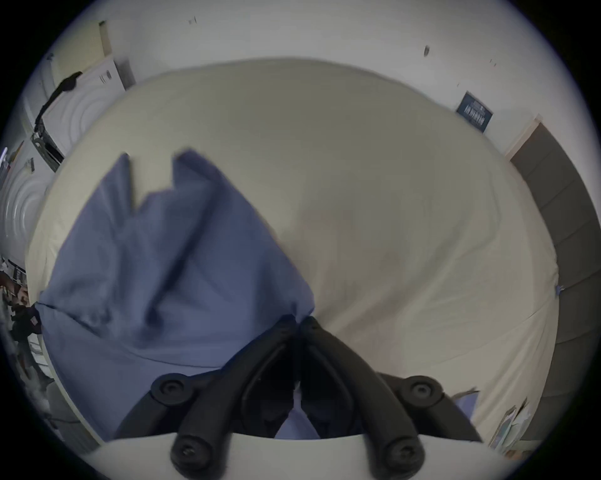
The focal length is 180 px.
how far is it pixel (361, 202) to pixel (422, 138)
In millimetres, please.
202 millimetres.
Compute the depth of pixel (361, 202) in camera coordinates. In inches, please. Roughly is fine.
6 inches.
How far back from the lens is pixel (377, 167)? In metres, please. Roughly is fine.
0.17 metres.
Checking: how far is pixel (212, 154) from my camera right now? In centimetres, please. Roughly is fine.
16 centimetres.
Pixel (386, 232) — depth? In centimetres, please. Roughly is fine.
14 centimetres.
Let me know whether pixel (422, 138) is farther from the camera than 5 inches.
Yes.
